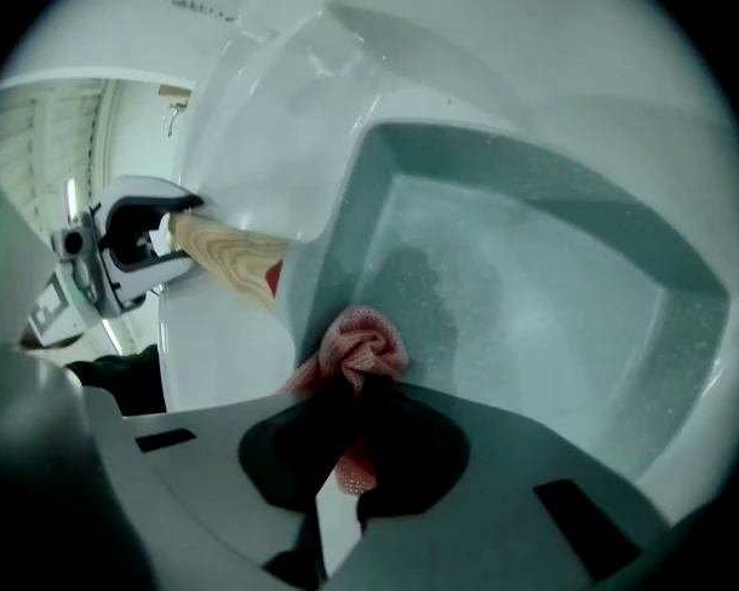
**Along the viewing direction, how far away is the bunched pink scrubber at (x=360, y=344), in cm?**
10.3 centimetres

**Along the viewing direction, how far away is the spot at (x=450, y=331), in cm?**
9.0 centimetres

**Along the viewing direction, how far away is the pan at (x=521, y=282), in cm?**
7.3 centimetres

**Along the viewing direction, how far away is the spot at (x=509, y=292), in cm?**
7.6 centimetres

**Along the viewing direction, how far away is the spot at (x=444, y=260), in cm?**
8.8 centimetres

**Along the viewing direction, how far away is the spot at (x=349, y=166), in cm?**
6.5 centimetres

